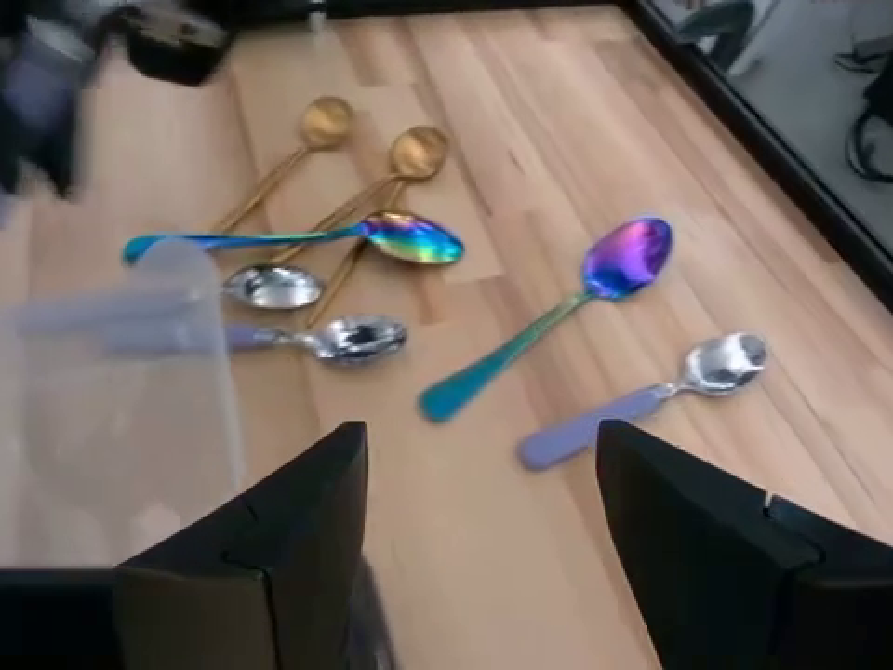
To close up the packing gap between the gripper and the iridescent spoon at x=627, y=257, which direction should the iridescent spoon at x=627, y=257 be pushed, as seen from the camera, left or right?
left

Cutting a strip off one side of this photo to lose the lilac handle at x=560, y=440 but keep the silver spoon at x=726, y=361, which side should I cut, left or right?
left

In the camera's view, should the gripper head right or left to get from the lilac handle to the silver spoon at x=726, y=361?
right

